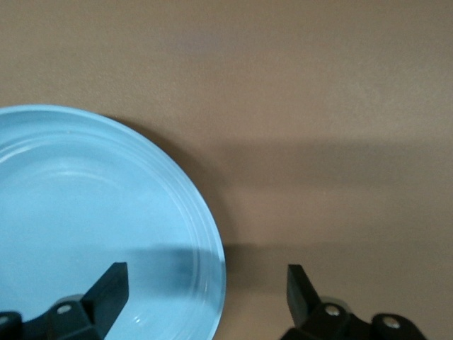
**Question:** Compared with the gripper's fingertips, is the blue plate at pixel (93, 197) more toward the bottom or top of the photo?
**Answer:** top

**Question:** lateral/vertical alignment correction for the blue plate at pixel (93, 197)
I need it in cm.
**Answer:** 7.4 cm to the left / 4.2 cm up

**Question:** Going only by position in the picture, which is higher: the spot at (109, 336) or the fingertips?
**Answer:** the fingertips

